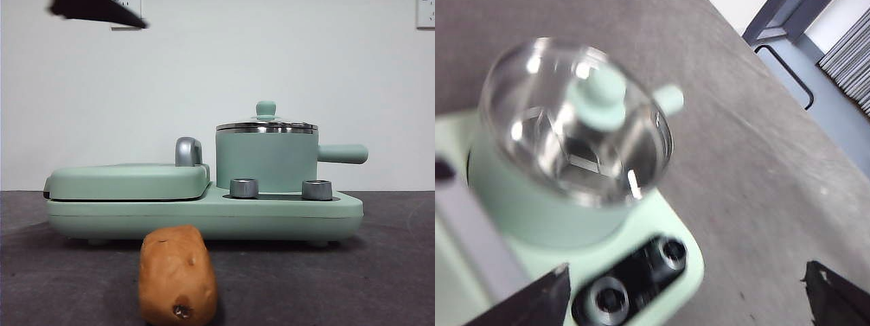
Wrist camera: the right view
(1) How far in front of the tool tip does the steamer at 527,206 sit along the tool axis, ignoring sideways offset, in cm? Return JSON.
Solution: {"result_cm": 16.4}
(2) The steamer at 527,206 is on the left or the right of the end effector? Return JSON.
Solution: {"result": "left"}
